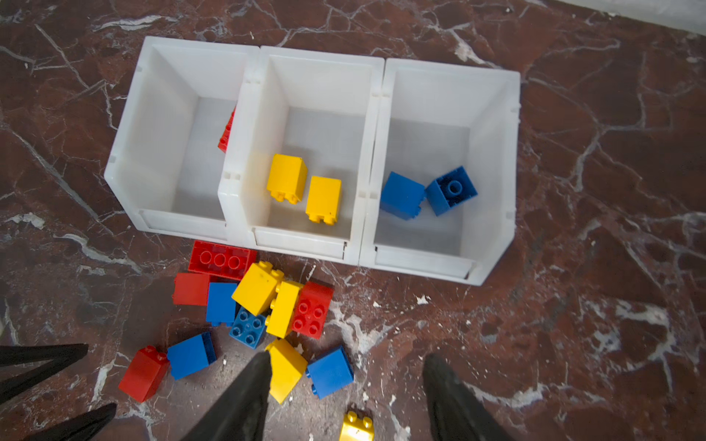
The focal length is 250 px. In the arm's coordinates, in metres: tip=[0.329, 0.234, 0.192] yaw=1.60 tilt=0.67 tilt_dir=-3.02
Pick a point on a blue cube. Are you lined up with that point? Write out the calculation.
Blue cube: pixel (329, 372)
Where the gripper would land if lowered vertically: (355, 304)
Error right in the image ≈ -0.026 m
Error up in the image ≈ -0.060 m
Image right, in the arm's axes = (cos(yaw), sin(yaw)) = (cos(1.60), sin(1.60)) = (-0.029, 1.000)
Image up, in the arm's axes = (-sin(yaw), cos(yaw)) = (-1.000, -0.029)
Move = error right × image right + error up × image up = -0.026 × (-0.029, 1.000) + (-0.060) × (-1.000, -0.029) = (0.061, -0.024) m
Target = tip + move = (0.329, 0.234) + (0.061, -0.024) = (0.390, 0.210) m
Length of the move = √(0.061² + (-0.024)²) = 0.066 m
Lined up (within 0.02 m)? 0.066 ≥ 0.02, so no
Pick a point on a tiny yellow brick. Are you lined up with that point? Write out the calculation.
Tiny yellow brick: pixel (324, 189)
Where the gripper would land if lowered vertically: (355, 304)
Error right in the image ≈ -0.029 m
Error up in the image ≈ 0.113 m
Image right, in the arm's axes = (cos(yaw), sin(yaw)) = (cos(1.60), sin(1.60)) = (-0.029, 1.000)
Image up, in the arm's axes = (-sin(yaw), cos(yaw)) = (-1.000, -0.029)
Move = error right × image right + error up × image up = -0.029 × (-0.029, 1.000) + 0.113 × (-1.000, -0.029) = (-0.112, -0.032) m
Target = tip + move = (0.329, 0.234) + (-0.112, -0.032) = (0.217, 0.202) m
Length of the move = √((-0.112)² + (-0.032)²) = 0.116 m
Lined up (within 0.02 m)? 0.116 ≥ 0.02, so no
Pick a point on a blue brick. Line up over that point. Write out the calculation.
Blue brick: pixel (189, 355)
Where the gripper would land if lowered vertically: (355, 304)
Error right in the image ≈ -0.172 m
Error up in the image ≈ -0.047 m
Image right, in the arm's axes = (cos(yaw), sin(yaw)) = (cos(1.60), sin(1.60)) = (-0.029, 1.000)
Image up, in the arm's axes = (-sin(yaw), cos(yaw)) = (-1.000, -0.029)
Move = error right × image right + error up × image up = -0.172 × (-0.029, 1.000) + (-0.047) × (-1.000, -0.029) = (0.052, -0.171) m
Target = tip + move = (0.329, 0.234) + (0.052, -0.171) = (0.381, 0.063) m
Length of the move = √(0.052² + (-0.171)²) = 0.179 m
Lined up before the move (within 0.02 m)? 0.179 ≥ 0.02, so no
